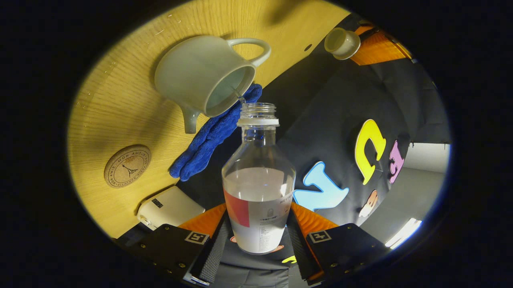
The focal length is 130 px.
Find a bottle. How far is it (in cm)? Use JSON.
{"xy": [259, 171], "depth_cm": 8.4}
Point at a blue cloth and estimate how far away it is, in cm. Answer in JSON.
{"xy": [191, 162], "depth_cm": 28.0}
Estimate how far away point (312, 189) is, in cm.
43.1
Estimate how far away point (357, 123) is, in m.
0.443
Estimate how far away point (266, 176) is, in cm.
8.3
